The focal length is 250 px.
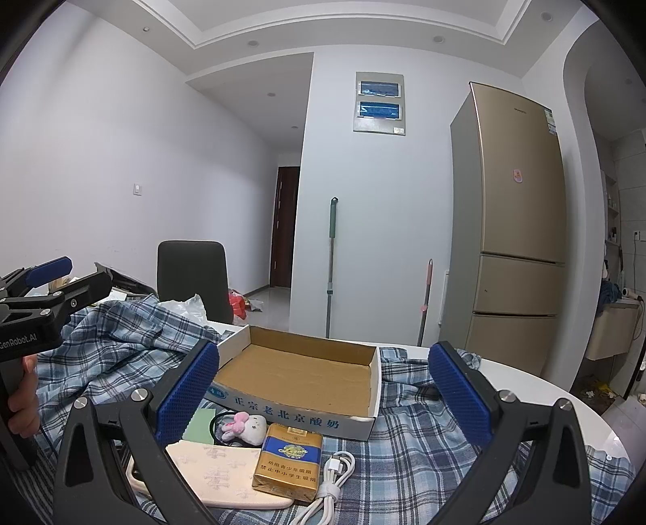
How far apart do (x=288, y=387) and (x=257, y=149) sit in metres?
3.723

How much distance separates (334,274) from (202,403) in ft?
4.096

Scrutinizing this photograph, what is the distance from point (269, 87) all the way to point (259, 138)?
149.3cm

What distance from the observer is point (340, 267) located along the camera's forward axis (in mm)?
1466

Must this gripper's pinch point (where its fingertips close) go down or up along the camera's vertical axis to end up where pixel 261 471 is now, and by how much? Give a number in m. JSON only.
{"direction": "down", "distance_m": 0.124}

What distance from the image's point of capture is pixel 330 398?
308 mm

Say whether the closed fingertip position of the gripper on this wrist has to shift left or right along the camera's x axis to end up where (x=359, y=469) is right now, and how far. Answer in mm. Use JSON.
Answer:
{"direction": "right", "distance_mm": 36}

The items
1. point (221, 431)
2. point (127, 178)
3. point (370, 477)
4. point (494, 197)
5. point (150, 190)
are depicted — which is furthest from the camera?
point (150, 190)

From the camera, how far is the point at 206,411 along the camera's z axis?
9.21 inches

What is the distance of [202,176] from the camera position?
2261 mm

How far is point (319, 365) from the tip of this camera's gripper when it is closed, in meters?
0.294

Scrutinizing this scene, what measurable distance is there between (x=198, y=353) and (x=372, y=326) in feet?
4.747

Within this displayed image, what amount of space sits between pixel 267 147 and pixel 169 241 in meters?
3.283

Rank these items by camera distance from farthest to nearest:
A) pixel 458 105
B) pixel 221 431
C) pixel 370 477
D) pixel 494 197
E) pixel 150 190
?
pixel 150 190
pixel 458 105
pixel 494 197
pixel 221 431
pixel 370 477

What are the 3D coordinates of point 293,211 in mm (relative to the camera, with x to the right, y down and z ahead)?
(-487, -1011, 4213)

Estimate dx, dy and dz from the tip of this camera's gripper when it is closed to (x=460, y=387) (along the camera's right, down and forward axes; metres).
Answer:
(0.050, 0.007, -0.056)

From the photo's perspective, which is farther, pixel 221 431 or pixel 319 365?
pixel 319 365

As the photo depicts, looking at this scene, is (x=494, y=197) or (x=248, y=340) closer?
(x=248, y=340)

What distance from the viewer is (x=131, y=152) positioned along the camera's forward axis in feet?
4.260

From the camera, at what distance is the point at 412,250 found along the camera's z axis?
137.5 cm

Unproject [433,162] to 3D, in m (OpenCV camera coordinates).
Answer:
(0.673, -0.651, 1.295)

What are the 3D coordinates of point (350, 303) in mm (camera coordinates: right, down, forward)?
(170, 204, 1471)

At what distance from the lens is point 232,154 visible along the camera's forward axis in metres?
2.754

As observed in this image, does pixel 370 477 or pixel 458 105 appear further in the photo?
pixel 458 105

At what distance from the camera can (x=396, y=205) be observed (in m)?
1.373

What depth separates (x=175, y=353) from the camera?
353 millimetres

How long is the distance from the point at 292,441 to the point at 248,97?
2.895 metres
